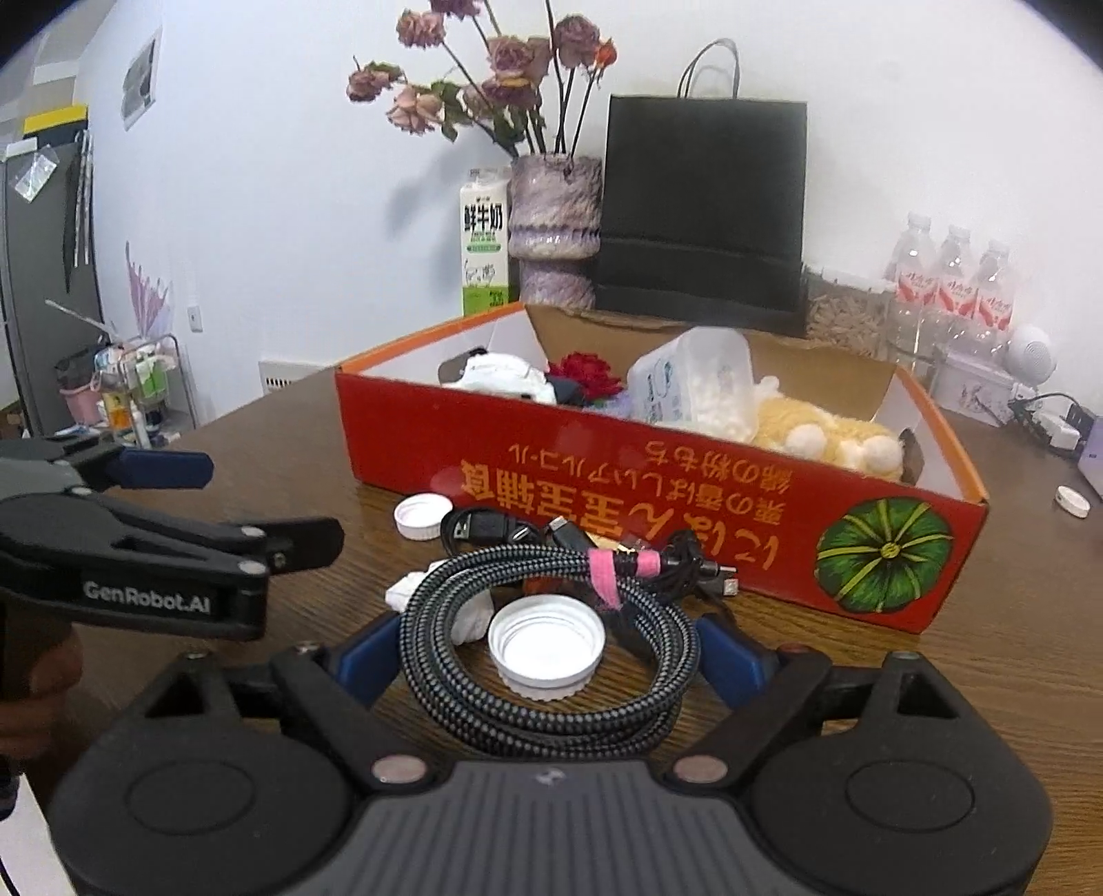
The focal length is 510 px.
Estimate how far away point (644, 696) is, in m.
0.115
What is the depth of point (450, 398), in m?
0.237
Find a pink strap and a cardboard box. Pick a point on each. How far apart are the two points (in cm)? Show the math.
Pink strap: at (603, 573), depth ≈ 16.4 cm
Cardboard box: at (821, 536), depth ≈ 18.9 cm
Offset in the image plane ≈ 9.3 cm
Depth offset = 18.9 − 16.4 = 2.5 cm
Straight-line distance = √(offset in the image plane² + depth offset²) = √(9.3² + 2.5²) = 9.6 cm
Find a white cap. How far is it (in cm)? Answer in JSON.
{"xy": [419, 515], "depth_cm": 26.2}
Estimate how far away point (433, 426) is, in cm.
25.1
